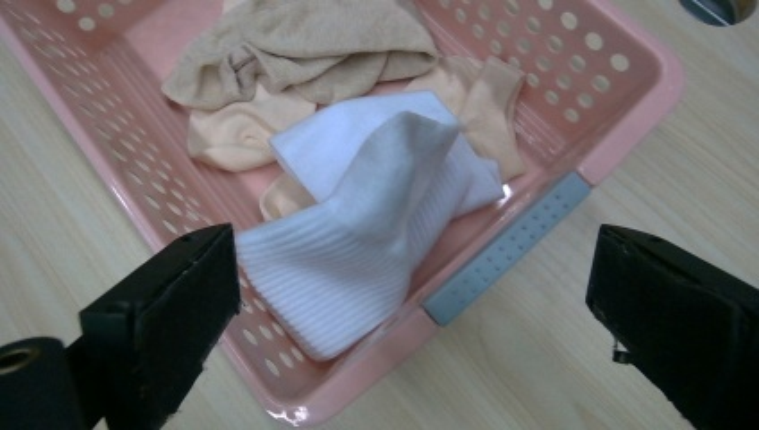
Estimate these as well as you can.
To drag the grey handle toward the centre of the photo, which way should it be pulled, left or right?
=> left
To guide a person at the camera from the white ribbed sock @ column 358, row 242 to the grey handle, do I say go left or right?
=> right
